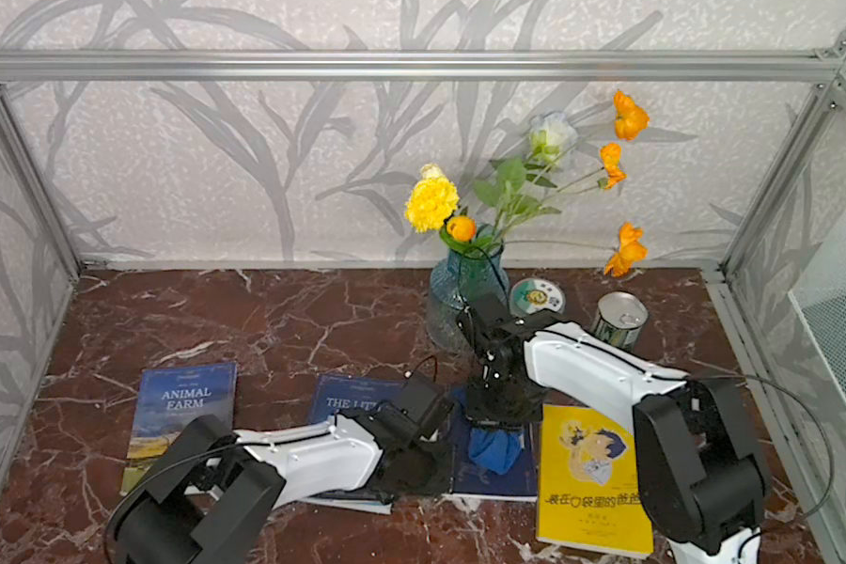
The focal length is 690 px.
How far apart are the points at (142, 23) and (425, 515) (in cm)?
77.0
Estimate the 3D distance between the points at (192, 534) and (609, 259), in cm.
66.8
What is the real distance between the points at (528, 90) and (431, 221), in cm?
29.6
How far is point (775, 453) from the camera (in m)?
1.003
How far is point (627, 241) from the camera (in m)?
0.916
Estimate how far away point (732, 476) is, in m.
0.581
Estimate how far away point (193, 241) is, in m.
1.242
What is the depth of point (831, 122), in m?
1.011
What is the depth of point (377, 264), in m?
1.261
